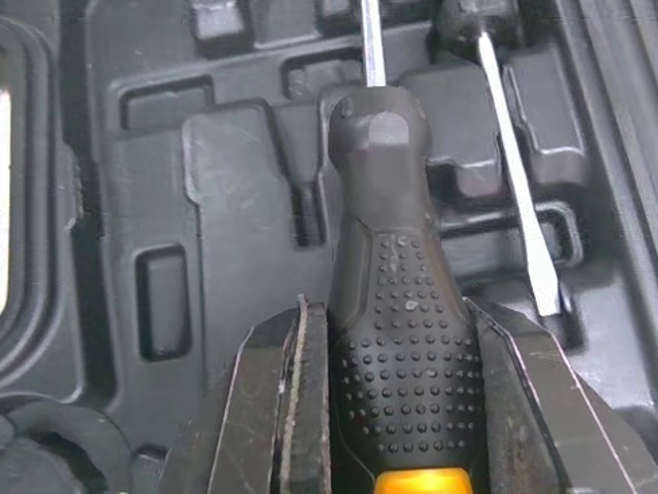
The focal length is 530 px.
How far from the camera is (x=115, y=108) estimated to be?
157mm

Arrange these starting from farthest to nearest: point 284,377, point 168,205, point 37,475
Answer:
point 168,205, point 37,475, point 284,377

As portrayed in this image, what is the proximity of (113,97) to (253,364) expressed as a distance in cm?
11.9

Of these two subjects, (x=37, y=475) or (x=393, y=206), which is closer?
(x=393, y=206)

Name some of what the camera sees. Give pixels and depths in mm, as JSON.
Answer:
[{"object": "tool case", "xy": [234, 167], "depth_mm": 135}, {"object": "screwdriver", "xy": [382, 207], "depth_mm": 86}]

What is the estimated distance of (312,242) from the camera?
5.09 inches

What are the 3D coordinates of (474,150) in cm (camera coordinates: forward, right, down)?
(12.6, 3.5, -2.3)

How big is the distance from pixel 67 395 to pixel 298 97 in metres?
0.096

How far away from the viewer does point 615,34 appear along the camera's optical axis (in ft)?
0.399

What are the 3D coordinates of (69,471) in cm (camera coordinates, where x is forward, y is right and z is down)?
(12.3, -6.0, 5.2)

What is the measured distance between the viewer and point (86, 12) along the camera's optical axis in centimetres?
16.6

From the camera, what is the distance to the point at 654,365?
106mm

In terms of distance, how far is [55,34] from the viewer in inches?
6.07

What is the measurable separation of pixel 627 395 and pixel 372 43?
9.5 centimetres

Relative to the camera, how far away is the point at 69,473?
123 millimetres

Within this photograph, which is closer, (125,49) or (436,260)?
(436,260)

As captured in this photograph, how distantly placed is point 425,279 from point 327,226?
0.159 ft

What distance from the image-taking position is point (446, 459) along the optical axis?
0.238 feet
